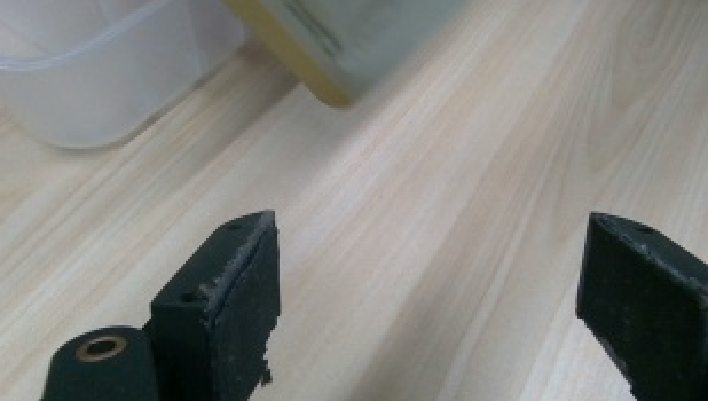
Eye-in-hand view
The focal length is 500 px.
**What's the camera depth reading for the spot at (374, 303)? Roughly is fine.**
around 0.16 metres

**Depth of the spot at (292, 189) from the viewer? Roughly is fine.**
around 0.19 metres

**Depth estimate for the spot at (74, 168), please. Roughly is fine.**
around 0.19 metres

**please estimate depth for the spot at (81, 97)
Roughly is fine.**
around 0.16 metres

